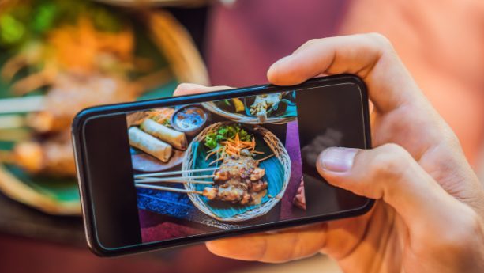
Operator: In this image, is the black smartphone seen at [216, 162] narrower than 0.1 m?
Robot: Yes.
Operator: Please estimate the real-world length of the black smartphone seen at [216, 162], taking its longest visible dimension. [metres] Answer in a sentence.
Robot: I'd say 0.146 m.
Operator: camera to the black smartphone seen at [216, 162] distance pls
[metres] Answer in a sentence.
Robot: I'd say 0.372 m.
